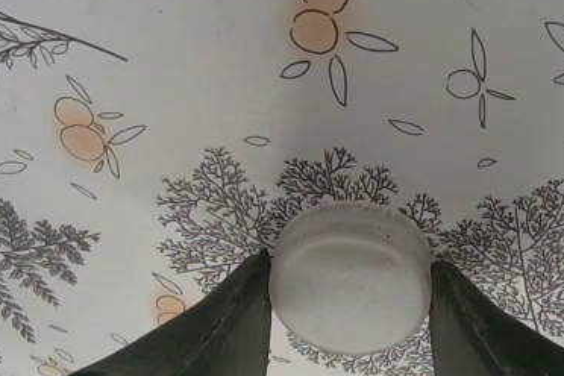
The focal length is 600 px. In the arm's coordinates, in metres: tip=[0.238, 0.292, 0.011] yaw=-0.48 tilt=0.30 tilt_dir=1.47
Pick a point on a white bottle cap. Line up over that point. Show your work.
White bottle cap: at (352, 273)
Spot straight below the gripper: (352, 271)
Error right in the picture ≈ 0.001 m
Error up in the picture ≈ 0.009 m
Picture right, in the arm's axes = (cos(yaw), sin(yaw)) = (cos(-0.48), sin(-0.48)) = (0.887, -0.462)
Picture up, in the arm's axes = (-sin(yaw), cos(yaw)) = (0.462, 0.887)
Move = error right × picture right + error up × picture up = 0.001 × (0.887, -0.462) + 0.009 × (0.462, 0.887) = (0.005, 0.008) m
New position = tip + move = (0.238, 0.292) + (0.005, 0.008) = (0.243, 0.300) m
Length of the move = √(0.005² + 0.008²) = 0.009 m
Lined up before moving (within 0.02 m)? 0.009 < 0.02, so yes
